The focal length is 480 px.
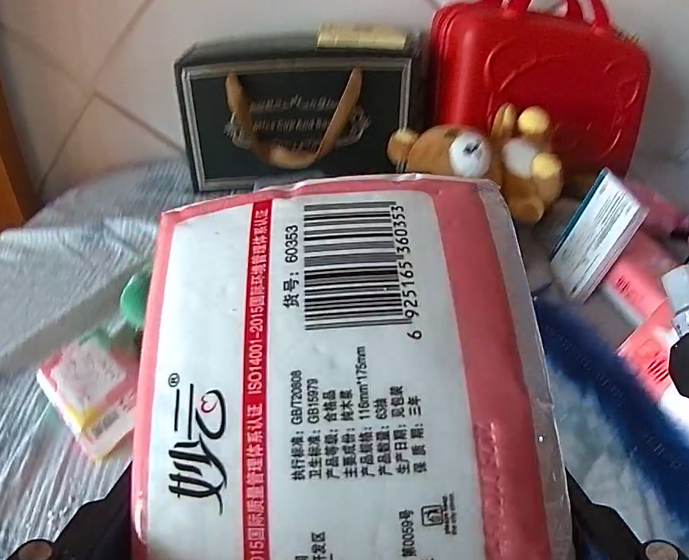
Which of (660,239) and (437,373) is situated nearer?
(437,373)

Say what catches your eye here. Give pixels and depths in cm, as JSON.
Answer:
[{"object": "big pink-and-white tissue pack", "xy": [346, 458], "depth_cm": 8.3}]

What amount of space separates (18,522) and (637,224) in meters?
0.571

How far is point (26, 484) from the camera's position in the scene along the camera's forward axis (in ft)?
0.913

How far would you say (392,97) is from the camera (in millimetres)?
510

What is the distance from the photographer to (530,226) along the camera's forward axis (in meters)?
0.508

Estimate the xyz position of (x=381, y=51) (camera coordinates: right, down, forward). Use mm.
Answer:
(40, -250, 483)

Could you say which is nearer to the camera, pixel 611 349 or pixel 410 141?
pixel 611 349

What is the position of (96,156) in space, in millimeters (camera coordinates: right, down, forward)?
(-379, -196, 651)

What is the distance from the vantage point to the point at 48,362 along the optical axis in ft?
1.035

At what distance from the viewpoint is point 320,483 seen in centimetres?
8.1

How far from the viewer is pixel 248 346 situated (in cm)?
9.5

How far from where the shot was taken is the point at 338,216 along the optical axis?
0.357 ft

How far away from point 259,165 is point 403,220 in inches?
18.88

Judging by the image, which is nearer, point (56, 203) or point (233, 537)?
point (233, 537)

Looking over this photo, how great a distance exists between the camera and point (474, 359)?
92 mm

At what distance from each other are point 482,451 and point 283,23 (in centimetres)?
63.1

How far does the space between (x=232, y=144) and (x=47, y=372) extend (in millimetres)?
335
